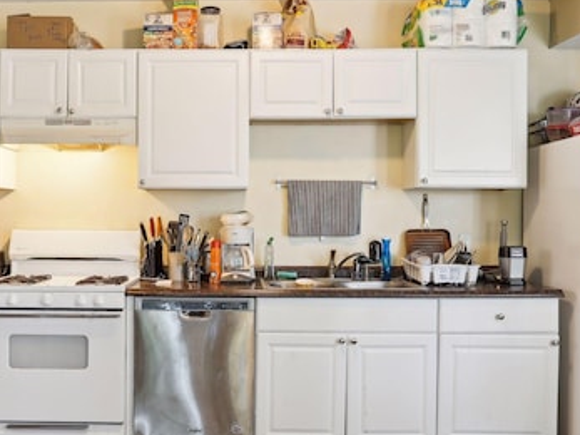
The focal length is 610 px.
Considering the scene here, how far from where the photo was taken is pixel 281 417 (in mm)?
3004

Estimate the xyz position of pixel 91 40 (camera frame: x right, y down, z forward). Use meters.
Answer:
(-1.11, -0.98, 3.29)

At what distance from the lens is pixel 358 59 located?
130 inches

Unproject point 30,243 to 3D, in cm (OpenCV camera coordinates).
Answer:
(-150, 15, 338)

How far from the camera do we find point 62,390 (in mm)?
2846

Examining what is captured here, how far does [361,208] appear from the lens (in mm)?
3649

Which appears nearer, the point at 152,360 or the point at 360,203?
the point at 152,360

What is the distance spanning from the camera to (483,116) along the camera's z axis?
3367 mm

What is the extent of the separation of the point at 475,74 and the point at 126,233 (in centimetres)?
210

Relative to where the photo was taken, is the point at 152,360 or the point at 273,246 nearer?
the point at 152,360

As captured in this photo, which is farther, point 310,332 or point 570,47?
point 570,47

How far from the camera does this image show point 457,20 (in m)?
3.34

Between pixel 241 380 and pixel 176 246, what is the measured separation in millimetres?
837

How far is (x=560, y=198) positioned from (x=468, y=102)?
2.20 ft

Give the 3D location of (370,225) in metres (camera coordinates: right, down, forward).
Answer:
(0.46, 0.04, 3.66)

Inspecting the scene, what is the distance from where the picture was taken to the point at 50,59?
3.17 metres

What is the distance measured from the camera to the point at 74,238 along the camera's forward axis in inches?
134

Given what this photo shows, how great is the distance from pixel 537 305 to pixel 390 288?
2.33 ft

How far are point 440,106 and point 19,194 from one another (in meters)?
2.44

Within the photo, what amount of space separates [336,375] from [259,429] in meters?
0.46

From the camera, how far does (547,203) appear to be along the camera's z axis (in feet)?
11.2
